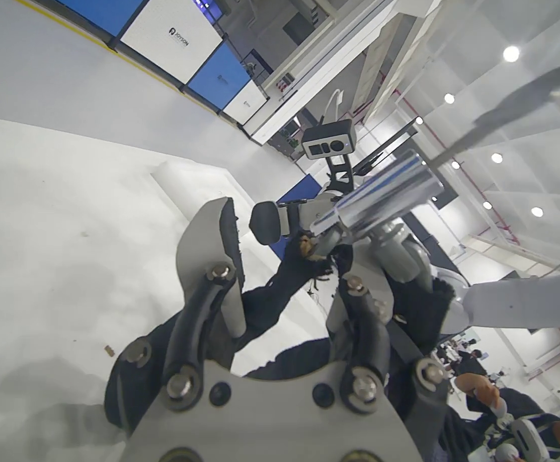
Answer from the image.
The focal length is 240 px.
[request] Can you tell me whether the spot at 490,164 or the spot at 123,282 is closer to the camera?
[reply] spot at 123,282
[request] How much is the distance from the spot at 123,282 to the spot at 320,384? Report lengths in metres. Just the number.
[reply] 0.28
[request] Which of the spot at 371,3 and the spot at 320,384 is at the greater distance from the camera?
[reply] spot at 371,3
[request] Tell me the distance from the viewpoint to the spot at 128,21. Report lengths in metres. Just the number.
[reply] 2.57
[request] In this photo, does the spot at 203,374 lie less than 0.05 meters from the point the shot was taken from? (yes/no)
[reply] No.
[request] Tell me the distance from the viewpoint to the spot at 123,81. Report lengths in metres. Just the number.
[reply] 2.38
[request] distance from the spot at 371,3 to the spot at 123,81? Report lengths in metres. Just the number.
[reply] 4.05
